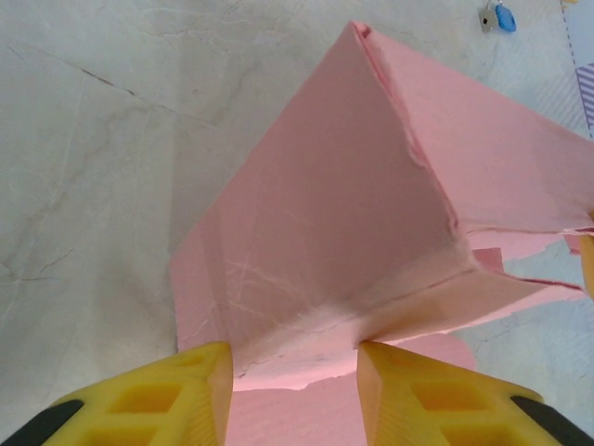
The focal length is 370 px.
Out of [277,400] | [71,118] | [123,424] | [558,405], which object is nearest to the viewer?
[123,424]

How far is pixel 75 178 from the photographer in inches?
4.53

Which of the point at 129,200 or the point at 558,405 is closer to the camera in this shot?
the point at 129,200

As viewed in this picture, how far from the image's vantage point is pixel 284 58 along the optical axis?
0.173 m

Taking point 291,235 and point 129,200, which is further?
point 129,200

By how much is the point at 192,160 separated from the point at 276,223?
0.238 ft

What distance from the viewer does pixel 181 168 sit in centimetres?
13.6

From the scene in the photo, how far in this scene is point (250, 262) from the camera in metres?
0.088

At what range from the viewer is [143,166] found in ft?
0.420

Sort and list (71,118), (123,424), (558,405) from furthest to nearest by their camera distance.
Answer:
1. (558,405)
2. (71,118)
3. (123,424)

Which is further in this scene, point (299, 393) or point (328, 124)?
point (299, 393)

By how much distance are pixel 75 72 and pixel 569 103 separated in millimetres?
542

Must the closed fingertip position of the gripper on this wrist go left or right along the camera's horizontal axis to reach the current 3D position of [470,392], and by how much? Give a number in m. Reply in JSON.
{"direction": "right", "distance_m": 0.032}

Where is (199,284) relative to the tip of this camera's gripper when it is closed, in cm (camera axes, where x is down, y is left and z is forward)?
(-1.7, 2.9, 1.8)

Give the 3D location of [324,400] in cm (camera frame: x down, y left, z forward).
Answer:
(8.0, -1.5, 16.5)

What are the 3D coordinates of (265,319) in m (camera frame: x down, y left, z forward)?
(0.021, 0.006, 0.082)

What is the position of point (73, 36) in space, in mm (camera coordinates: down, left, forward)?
(-62, 72, 119)

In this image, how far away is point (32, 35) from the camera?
0.112 metres

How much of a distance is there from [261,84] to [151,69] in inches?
1.92

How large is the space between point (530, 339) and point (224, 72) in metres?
0.320

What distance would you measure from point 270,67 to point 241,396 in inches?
5.59

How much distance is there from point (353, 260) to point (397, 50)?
40mm

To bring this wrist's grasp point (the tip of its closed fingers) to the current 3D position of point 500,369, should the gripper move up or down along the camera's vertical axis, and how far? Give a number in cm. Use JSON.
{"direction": "down", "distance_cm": 7.3}

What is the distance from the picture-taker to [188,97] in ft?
0.464

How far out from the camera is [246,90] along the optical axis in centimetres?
15.8

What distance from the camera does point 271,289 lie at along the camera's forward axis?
0.081 meters

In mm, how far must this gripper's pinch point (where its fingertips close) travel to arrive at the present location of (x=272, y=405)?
68
